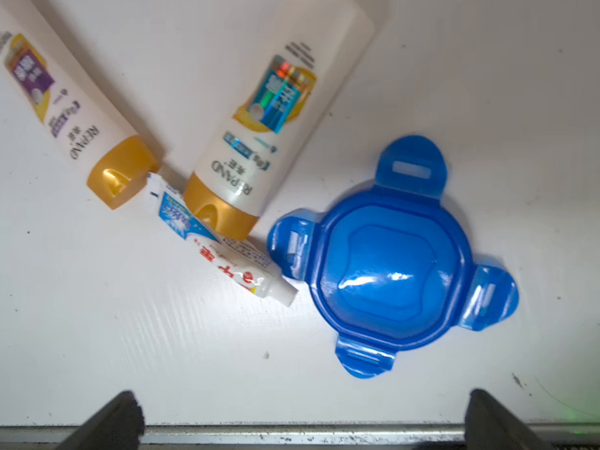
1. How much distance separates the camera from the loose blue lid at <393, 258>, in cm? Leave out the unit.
17.4
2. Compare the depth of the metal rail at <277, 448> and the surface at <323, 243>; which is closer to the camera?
surface at <323, 243>
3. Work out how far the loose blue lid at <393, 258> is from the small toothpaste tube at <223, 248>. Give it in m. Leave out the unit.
0.094
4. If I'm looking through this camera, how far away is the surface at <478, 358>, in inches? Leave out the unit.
7.2
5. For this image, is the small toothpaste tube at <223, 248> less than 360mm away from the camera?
yes
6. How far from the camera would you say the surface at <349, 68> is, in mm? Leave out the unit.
155
